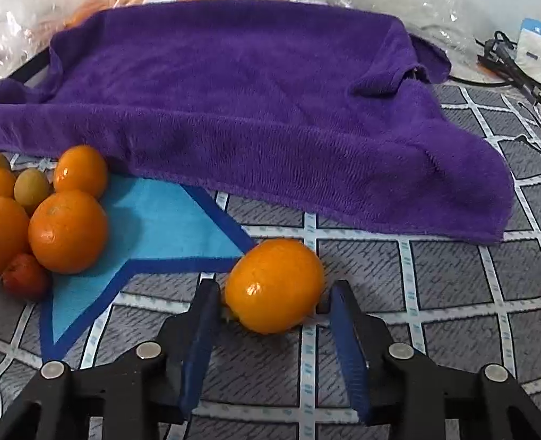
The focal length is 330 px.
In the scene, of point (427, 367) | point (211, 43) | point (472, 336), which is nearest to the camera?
point (427, 367)

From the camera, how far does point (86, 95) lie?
0.217 metres

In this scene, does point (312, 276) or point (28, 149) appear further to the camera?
point (28, 149)

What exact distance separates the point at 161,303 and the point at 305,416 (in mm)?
70

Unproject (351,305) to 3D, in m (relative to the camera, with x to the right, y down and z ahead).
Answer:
(0.025, 0.027, 0.097)

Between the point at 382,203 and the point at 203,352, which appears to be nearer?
the point at 203,352

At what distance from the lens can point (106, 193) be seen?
0.160 metres

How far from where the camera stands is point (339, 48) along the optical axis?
0.248 m

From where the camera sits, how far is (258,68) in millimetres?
226

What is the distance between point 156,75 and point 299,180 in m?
0.166

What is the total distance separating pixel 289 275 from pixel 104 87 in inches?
8.61

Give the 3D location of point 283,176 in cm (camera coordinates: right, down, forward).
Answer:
(0.6, -1.9, 14.2)

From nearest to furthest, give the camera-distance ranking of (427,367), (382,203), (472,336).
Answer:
(427,367) < (472,336) < (382,203)

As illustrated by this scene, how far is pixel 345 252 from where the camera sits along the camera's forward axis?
137 millimetres

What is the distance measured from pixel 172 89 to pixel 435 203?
18.5cm

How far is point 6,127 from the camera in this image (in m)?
0.169

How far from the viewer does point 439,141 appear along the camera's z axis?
0.123 m

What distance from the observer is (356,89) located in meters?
0.191

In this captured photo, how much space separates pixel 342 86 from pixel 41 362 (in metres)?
0.238

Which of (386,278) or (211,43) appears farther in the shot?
(211,43)

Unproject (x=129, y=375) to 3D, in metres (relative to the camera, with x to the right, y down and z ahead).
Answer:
(-0.034, 0.037, 0.067)

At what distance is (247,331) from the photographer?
0.117 meters

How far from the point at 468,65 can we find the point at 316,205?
259 millimetres
